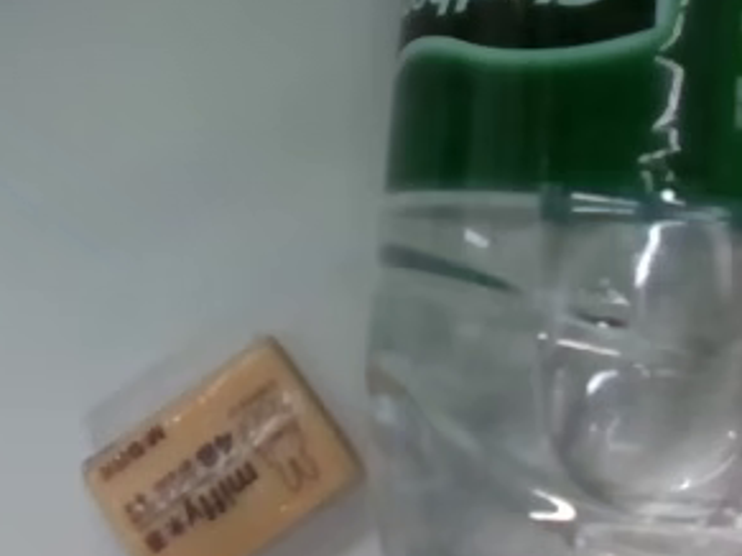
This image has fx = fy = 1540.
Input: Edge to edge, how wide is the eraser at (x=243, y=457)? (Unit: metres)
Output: 0.02 m
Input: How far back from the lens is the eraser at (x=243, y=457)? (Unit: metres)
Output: 0.21 m
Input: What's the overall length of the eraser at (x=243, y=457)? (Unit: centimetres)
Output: 3 cm
